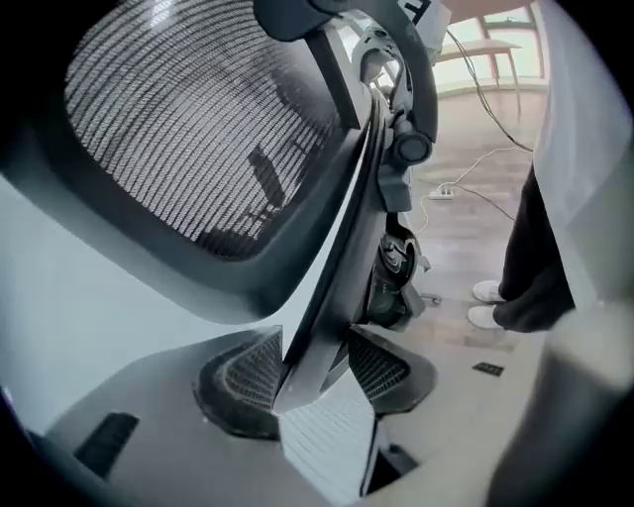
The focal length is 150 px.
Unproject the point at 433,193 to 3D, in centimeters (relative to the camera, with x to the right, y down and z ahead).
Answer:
(105.8, -53.4, 111.0)

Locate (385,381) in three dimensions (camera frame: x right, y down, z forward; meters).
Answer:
(0.035, 0.067, 0.059)

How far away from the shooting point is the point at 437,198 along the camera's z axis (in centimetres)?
109.1

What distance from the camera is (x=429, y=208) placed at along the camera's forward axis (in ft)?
3.714

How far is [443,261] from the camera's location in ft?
3.050

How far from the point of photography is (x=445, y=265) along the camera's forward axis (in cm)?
91.2

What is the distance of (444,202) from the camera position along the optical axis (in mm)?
1040

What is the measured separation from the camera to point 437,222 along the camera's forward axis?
3.442 feet

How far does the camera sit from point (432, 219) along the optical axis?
3.569ft

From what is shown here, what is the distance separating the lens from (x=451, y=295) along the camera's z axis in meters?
0.816

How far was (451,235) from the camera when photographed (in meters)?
0.936

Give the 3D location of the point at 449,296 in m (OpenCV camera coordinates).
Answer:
(0.925, 0.312, 0.823)
